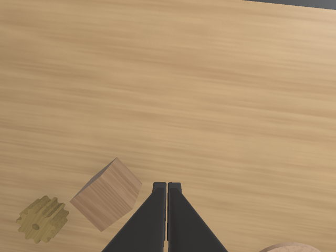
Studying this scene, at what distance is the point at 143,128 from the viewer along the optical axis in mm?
161

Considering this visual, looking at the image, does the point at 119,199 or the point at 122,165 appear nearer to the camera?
the point at 119,199

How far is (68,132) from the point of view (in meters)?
0.167

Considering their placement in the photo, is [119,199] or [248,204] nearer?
[119,199]

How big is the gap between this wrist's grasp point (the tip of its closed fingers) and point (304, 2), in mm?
171

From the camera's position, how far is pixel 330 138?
0.501 feet

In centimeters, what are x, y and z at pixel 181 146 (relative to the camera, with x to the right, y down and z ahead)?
(1.3, 1.9, 16.3)

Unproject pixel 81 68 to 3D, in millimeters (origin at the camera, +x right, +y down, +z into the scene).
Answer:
(-75, -50, 152)

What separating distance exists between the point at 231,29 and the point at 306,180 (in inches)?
5.99

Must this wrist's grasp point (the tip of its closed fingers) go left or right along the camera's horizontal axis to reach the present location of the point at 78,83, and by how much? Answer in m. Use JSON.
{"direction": "left", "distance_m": 0.079}

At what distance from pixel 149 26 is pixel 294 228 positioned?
0.774 ft

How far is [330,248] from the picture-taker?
0.584 feet

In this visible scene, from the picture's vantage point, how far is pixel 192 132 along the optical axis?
0.159m

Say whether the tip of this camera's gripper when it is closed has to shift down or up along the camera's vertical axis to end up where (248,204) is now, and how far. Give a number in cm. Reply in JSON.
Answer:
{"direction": "down", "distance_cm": 3.7}

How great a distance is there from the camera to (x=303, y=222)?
0.568 ft

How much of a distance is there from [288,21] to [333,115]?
87mm

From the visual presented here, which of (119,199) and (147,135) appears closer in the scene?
(119,199)

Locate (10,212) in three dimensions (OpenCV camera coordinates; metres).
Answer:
(-0.174, 0.096, 0.193)

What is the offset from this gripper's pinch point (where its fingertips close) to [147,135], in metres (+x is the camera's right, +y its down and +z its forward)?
(-0.019, -0.032, 0.057)

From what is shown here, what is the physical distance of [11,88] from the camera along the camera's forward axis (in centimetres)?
16.0

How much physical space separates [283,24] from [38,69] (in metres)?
0.208

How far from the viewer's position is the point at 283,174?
163 millimetres

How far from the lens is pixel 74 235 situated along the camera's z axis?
19.4cm

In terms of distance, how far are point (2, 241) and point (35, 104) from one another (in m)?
0.174

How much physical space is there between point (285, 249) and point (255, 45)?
0.200 m
